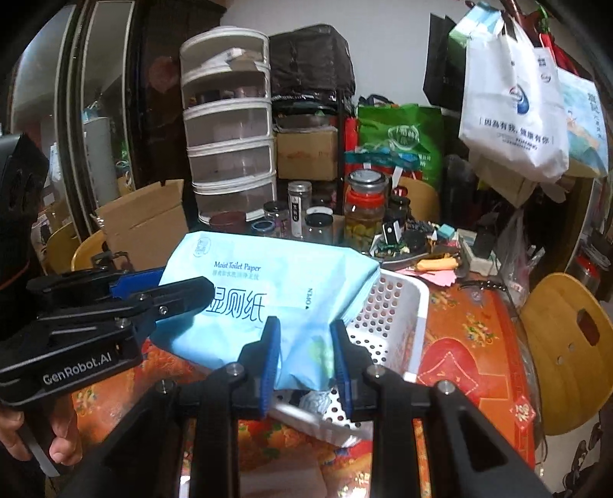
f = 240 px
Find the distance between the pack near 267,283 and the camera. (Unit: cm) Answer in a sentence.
In camera coordinates, the pack near 267,283 has a depth of 14 cm.
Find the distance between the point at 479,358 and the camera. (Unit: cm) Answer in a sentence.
In camera coordinates, the point at 479,358 has a depth of 28 cm.
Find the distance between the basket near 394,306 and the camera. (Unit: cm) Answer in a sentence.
In camera coordinates, the basket near 394,306 has a depth of 30 cm.
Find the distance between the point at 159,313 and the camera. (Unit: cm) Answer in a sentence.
In camera coordinates, the point at 159,313 has a depth of 10 cm.
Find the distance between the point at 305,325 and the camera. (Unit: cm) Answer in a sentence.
In camera coordinates, the point at 305,325 has a depth of 13 cm.
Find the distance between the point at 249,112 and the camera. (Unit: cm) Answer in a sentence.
In camera coordinates, the point at 249,112 has a depth of 46 cm.
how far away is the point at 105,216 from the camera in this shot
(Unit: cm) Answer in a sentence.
The picture puts the point at 105,216 at a depth of 35 cm.
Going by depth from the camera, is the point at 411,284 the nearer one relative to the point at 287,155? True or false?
True.
